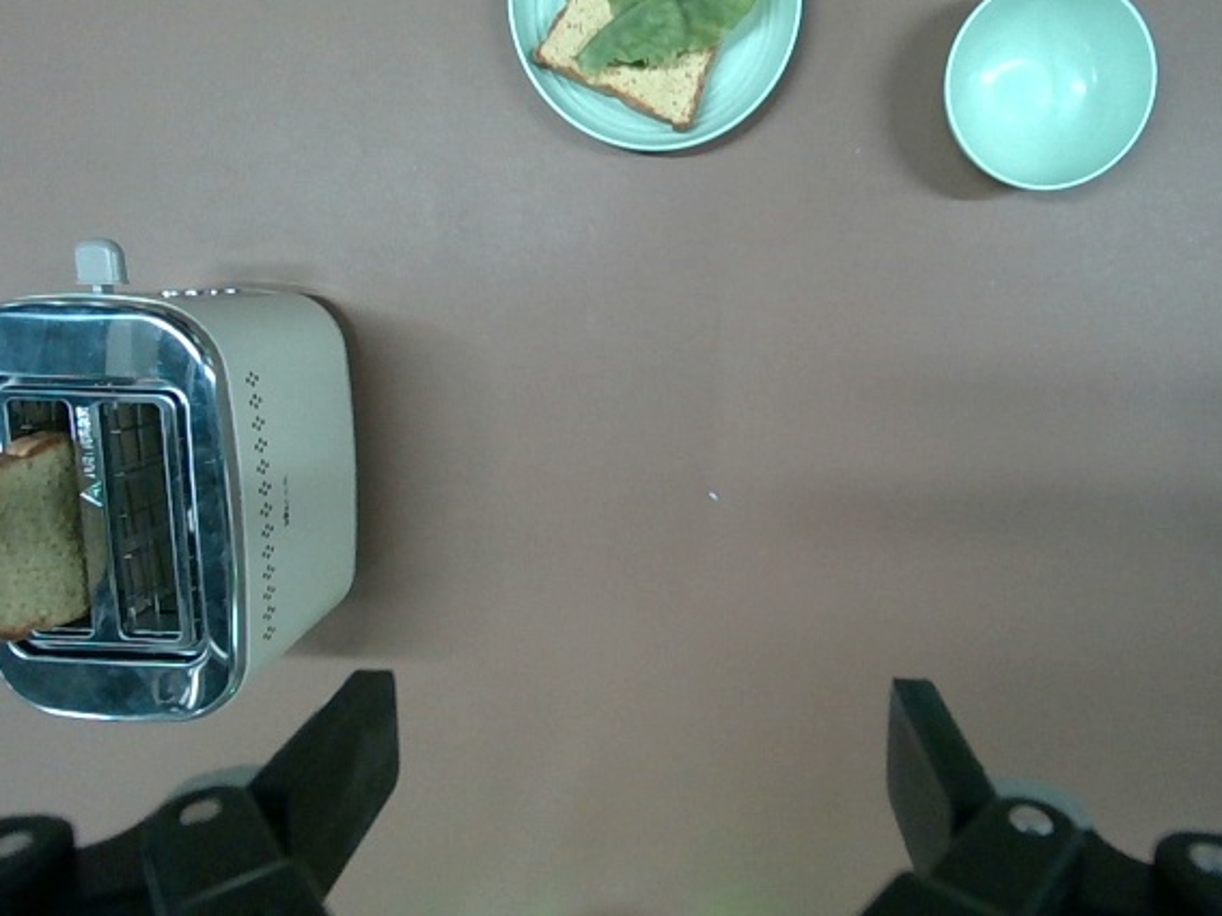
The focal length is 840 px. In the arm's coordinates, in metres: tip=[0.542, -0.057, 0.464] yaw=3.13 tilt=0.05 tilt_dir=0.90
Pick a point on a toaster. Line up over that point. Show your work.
Toaster: at (199, 399)
Spot straight below the gripper: (701, 413)
Error right in the image ≈ -0.270 m
Error up in the image ≈ 0.035 m
Image right, in the arm's axes = (cos(yaw), sin(yaw)) = (cos(3.13), sin(3.13)) = (-1.000, 0.012)
Image up, in the arm's axes = (-sin(yaw), cos(yaw)) = (-0.012, -1.000)
Move = error right × image right + error up × image up = -0.270 × (-1.000, 0.012) + 0.035 × (-0.012, -1.000) = (0.270, -0.038) m
Goal = tip + move = (0.542, -0.057) + (0.270, -0.038) = (0.812, -0.095) m
Distance to move = √(0.270² + (-0.038)²) = 0.273 m
Already lined up (within 0.02 m)? 0.273 ≥ 0.02, so no
